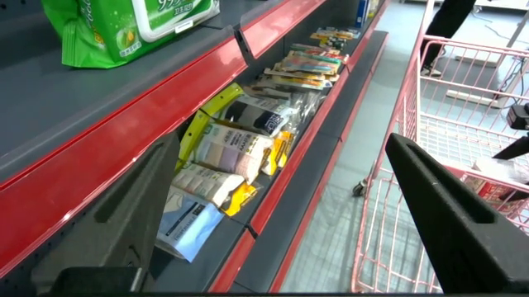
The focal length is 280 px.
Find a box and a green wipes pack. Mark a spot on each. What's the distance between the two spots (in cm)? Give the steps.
Box: pixel (192, 217), depth: about 57.4 cm
Green wipes pack: pixel (111, 30), depth: about 23.7 cm
Offset across the image: about 24.1 cm
Depth offset = 57.4 - 23.7 = 33.7 cm
Straight-line distance = sqrt(offset across the image^2 + depth offset^2) = sqrt(24.1^2 + 33.7^2) = 41.4 cm
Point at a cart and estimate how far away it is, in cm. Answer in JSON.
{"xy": [450, 110], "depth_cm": 173.4}
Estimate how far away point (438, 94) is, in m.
1.839
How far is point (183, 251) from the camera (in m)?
0.535
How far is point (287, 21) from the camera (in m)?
0.417
